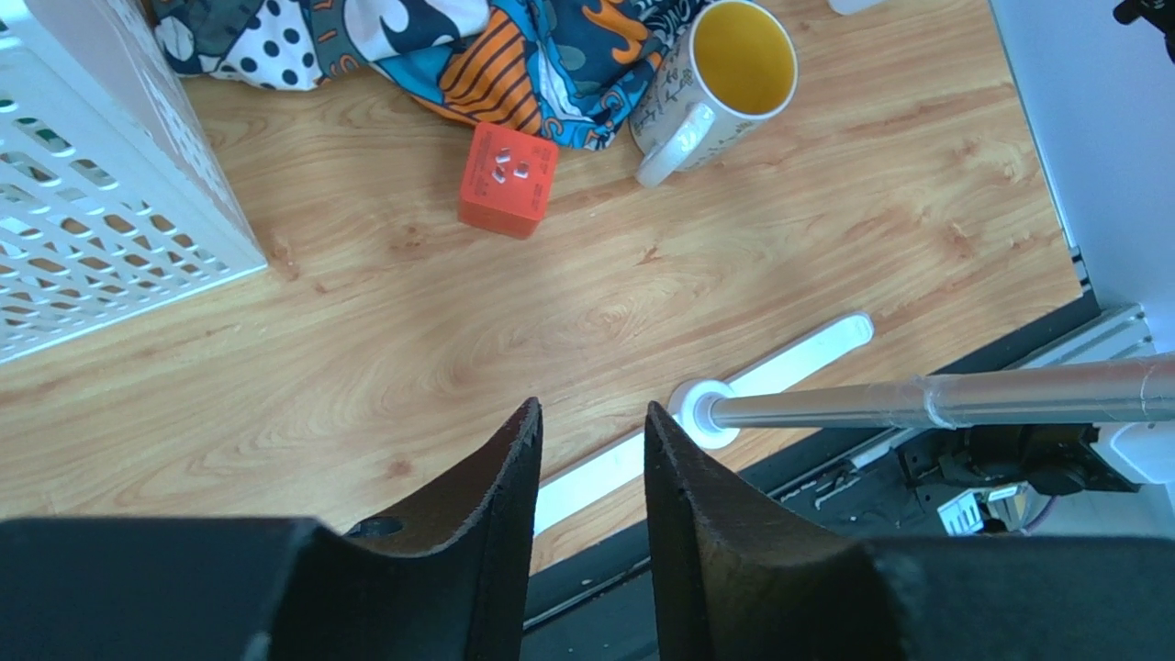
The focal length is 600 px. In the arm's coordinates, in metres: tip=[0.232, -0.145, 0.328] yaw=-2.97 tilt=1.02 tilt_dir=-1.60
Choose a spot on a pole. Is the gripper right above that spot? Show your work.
Pole: at (1115, 391)
Going straight down, the gripper lands at: (464, 407)
Error right in the image ≈ 0.178 m
Error up in the image ≈ 0.007 m
Image right, in the arm's axes = (cos(yaw), sin(yaw)) = (cos(-2.97), sin(-2.97)) = (-0.985, -0.171)
Image up, in the arm's axes = (-sin(yaw), cos(yaw)) = (0.171, -0.985)
Move = error right * image right + error up * image up = 0.178 * (-0.985, -0.171) + 0.007 * (0.171, -0.985) = (-0.174, -0.037) m
Goal = tip + move = (0.232, -0.145) + (-0.174, -0.037) = (0.058, -0.182) m
Length of the move = sqrt((-0.174)^2 + (-0.037)^2) = 0.178 m
Lined up (within 0.02 m)? 0.178 >= 0.02, so no
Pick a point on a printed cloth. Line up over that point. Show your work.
Printed cloth: at (532, 65)
Going straight down, the gripper lands at: (464, 407)
Error right in the image ≈ 0.034 m
Error up in the image ≈ 0.248 m
Image right, in the arm's axes = (cos(yaw), sin(yaw)) = (cos(-2.97), sin(-2.97)) = (-0.985, -0.171)
Image up, in the arm's axes = (-sin(yaw), cos(yaw)) = (0.171, -0.985)
Move = error right * image right + error up * image up = 0.034 * (-0.985, -0.171) + 0.248 * (0.171, -0.985) = (0.009, -0.250) m
Goal = tip + move = (0.232, -0.145) + (0.009, -0.250) = (0.241, -0.395) m
Length of the move = sqrt(0.009^2 + (-0.250)^2) = 0.250 m
Lined up already (within 0.02 m)? 0.250 >= 0.02, so no
